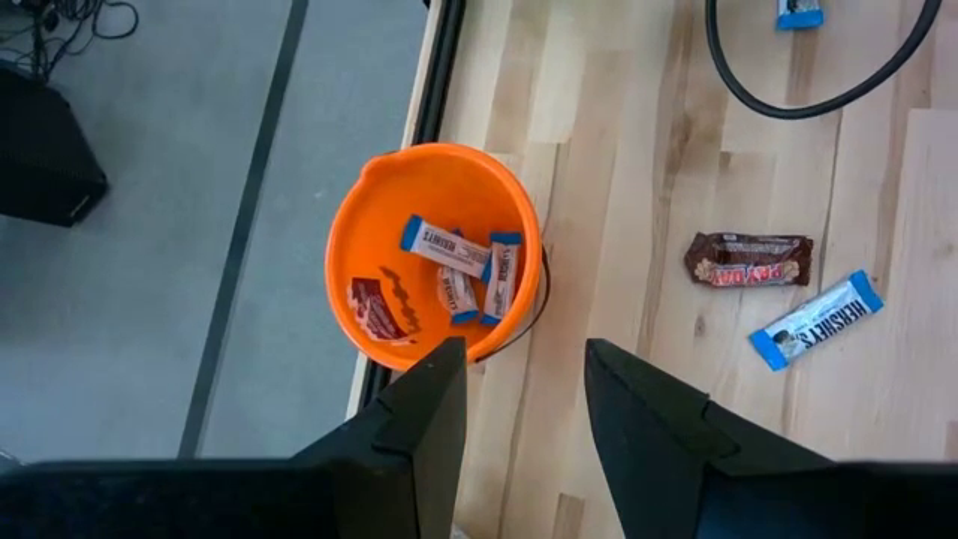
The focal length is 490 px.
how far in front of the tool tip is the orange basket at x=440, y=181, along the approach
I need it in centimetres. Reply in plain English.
Roughly 30.4 centimeters ahead of the tips.

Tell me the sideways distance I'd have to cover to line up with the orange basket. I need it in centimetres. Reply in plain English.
4.6 centimeters left or so.

